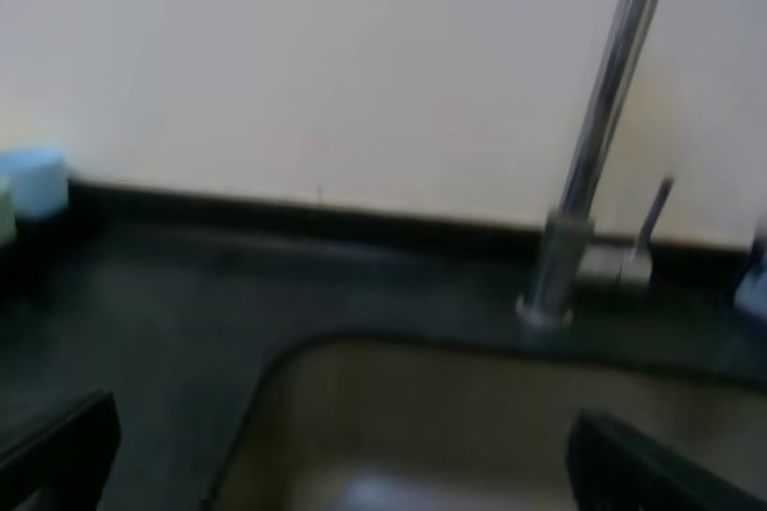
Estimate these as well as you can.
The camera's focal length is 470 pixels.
> What lateral offset separates the tap at [590, 169] from the gripper's fingertips? A rough figure will do.
The left-right offset of the tap at [590, 169] with respect to the end effector is 18 centimetres right.
> Need depth of the tap at [590, 169] from the camera. A rough figure will do.
The distance from the camera to the tap at [590, 169] is 35 centimetres.
